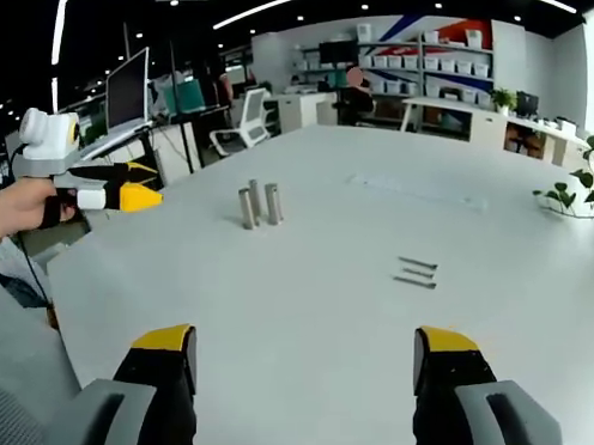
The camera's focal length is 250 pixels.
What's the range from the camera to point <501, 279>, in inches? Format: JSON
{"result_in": 9.5}
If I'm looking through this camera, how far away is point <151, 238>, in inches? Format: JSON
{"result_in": 15.7}
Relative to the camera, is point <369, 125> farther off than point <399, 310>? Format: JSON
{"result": true}
